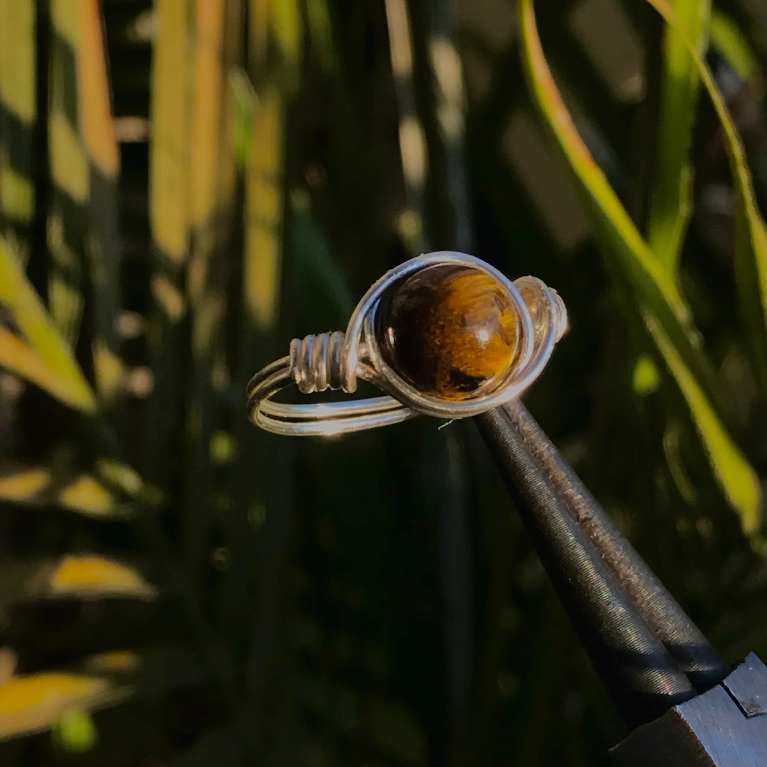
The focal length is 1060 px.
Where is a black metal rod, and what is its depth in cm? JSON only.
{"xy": [587, 585], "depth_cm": 6.5}
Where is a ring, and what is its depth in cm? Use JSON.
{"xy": [419, 350], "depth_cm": 6.1}
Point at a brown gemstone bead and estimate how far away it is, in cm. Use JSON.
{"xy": [449, 331], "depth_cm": 6.1}
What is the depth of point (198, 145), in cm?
9.7
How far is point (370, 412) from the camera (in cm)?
6.9
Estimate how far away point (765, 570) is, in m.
0.097
